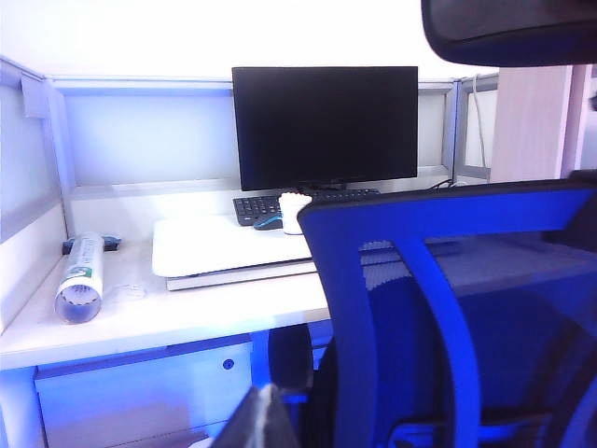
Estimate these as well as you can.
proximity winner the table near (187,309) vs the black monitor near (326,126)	The table.
